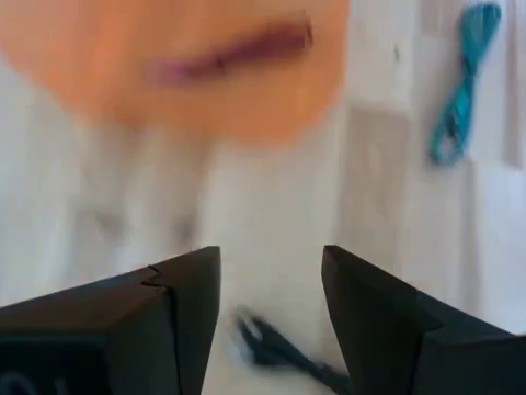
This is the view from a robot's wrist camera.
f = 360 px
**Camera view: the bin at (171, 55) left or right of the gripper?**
Going by the photo, left.

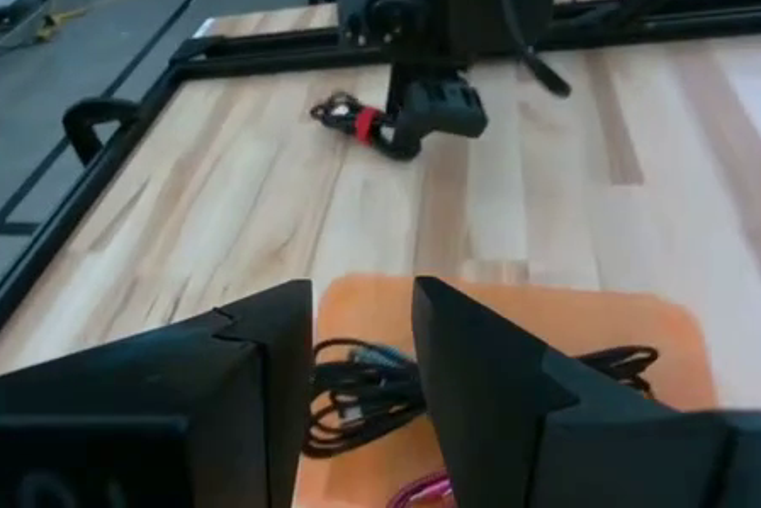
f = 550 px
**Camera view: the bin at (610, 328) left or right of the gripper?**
Going by the photo, right.

